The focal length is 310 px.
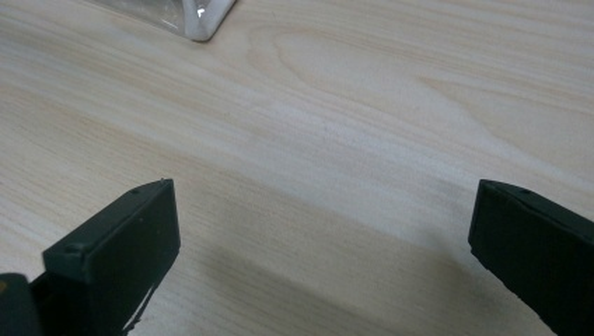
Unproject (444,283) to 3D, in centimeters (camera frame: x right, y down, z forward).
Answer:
(4.9, 3.8, 10.0)

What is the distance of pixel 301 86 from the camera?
13.4 centimetres

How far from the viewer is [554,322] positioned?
0.06 metres

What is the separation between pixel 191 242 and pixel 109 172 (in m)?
0.05

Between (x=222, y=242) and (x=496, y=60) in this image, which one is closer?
(x=222, y=242)

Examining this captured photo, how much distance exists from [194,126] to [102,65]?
6.2 centimetres

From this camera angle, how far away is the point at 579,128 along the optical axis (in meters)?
0.12

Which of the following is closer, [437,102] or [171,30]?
[437,102]

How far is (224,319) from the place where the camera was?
0.10 meters

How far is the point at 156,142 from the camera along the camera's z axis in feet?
0.42

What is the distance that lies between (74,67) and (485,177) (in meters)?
0.19

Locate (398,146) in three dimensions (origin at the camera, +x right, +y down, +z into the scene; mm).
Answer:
(40, -8, 120)

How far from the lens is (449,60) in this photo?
0.14 meters

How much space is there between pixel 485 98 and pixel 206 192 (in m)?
0.12

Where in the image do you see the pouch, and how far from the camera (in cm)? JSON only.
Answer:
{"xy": [199, 17], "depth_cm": 15.1}

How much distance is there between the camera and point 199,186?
0.12 metres

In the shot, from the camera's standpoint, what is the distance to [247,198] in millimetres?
116

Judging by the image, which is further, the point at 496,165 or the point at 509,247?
the point at 496,165
